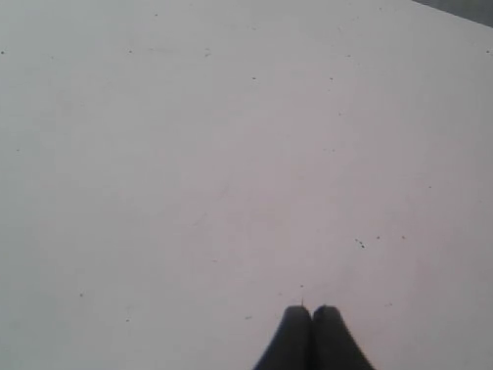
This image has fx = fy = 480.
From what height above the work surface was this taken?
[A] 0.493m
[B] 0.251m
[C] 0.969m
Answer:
[B]
